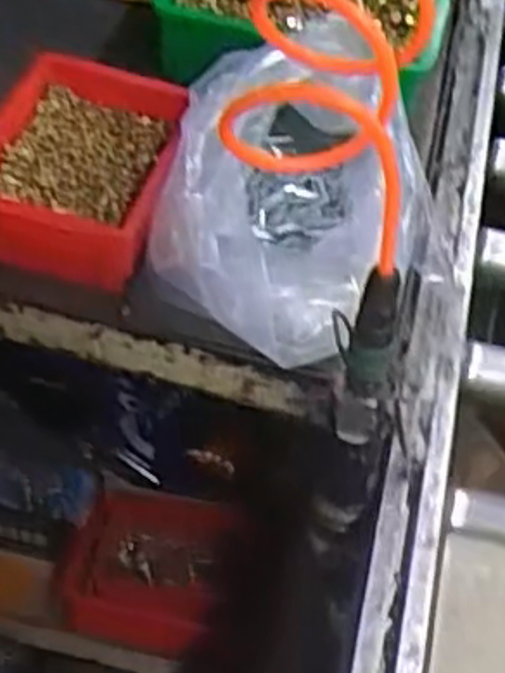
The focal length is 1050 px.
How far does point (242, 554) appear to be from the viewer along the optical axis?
3.316 ft

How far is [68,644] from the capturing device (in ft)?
3.268

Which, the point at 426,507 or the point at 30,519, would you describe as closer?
the point at 426,507

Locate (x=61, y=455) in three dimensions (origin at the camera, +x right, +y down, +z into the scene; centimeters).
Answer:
(-19.7, 12.4, 108.0)

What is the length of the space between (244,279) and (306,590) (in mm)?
411

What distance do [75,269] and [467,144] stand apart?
441 mm

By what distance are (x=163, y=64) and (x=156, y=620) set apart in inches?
19.53

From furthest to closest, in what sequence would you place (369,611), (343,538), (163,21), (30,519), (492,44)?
(492,44), (30,519), (163,21), (343,538), (369,611)

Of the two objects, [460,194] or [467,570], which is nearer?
[467,570]

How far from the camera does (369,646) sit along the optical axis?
0.585 metres

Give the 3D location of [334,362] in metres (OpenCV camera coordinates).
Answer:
(0.056, 0.018, 0.706)

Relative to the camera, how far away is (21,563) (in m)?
1.056

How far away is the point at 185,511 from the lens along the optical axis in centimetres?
102.6

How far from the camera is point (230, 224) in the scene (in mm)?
740

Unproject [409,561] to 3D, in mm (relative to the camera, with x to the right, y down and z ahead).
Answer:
(98, 140, 641)

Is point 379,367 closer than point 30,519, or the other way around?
point 379,367

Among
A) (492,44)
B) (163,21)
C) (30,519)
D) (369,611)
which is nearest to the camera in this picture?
(369,611)

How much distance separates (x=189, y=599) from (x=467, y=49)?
0.629 m

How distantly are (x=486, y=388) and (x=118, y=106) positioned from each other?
36.5 cm

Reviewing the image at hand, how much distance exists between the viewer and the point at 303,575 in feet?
3.269

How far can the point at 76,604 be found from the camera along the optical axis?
3.129ft

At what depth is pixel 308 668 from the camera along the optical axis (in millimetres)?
1018

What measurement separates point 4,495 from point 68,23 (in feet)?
1.531
